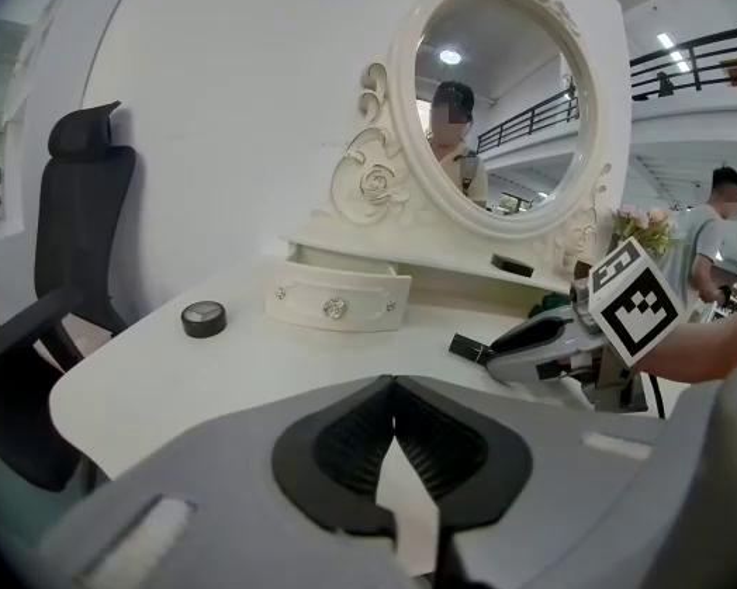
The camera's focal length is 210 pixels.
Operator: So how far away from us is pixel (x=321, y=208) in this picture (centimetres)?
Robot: 38.7 cm
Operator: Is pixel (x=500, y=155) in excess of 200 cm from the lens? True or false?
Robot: true
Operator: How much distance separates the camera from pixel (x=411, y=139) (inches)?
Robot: 12.4 in
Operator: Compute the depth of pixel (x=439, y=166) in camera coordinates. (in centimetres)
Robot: 33.3 cm
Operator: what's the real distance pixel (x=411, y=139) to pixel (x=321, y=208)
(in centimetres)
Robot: 21.1 cm
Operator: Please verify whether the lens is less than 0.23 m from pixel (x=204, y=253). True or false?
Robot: false
